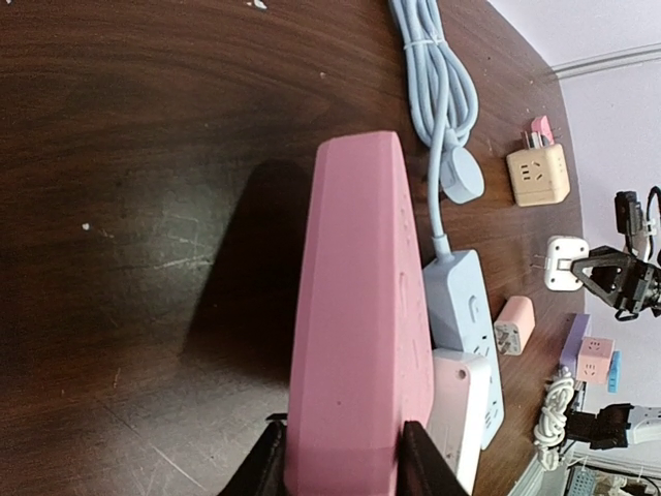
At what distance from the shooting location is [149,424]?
11.7 cm

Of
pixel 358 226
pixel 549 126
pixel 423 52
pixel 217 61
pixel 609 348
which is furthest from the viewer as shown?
pixel 549 126

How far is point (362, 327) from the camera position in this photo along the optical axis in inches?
3.56

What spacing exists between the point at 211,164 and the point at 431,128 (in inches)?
6.05

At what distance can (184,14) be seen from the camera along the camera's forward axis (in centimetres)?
12.5

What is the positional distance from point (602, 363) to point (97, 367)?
2.062 ft

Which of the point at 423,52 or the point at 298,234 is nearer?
the point at 298,234

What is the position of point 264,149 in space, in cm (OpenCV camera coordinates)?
(-3.5, -5.1, 15.6)

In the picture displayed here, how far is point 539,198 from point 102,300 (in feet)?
1.231

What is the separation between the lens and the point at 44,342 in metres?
0.093

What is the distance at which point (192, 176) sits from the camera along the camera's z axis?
0.133 meters

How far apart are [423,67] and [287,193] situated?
0.464 ft

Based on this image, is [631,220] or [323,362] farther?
[631,220]

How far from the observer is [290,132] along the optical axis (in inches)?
6.50

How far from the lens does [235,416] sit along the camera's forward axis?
0.143 m

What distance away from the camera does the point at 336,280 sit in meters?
0.097

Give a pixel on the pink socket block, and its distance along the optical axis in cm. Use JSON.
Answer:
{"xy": [356, 311], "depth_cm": 9.2}

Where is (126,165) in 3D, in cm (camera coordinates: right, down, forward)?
(-8.3, -3.6, 11.5)
